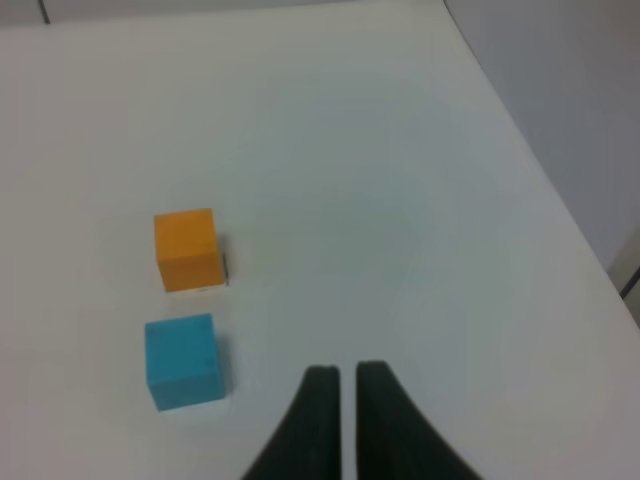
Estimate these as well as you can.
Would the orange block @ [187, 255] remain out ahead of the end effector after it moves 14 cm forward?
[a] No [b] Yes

[b] Yes

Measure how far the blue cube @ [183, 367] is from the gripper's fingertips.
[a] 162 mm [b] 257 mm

[b] 257 mm

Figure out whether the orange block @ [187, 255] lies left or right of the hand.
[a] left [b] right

[a] left

